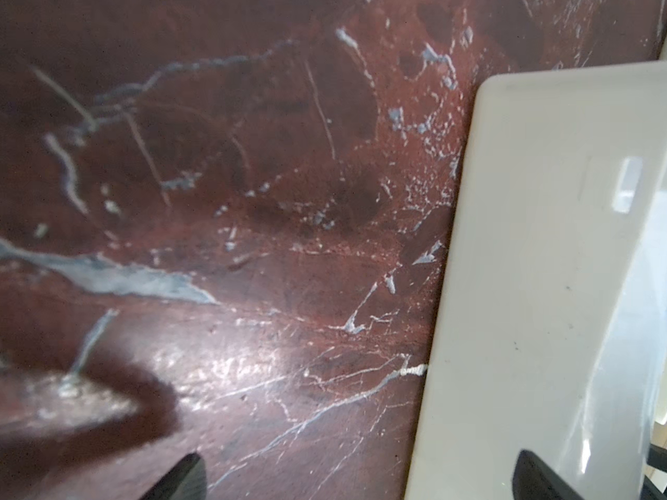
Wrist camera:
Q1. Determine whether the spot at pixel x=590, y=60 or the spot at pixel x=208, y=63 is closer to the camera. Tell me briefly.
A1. It's the spot at pixel x=208, y=63.

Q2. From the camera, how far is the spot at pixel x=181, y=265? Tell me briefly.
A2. Close to 92 millimetres.

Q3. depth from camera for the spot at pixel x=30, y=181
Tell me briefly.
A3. Looks like 72 millimetres.

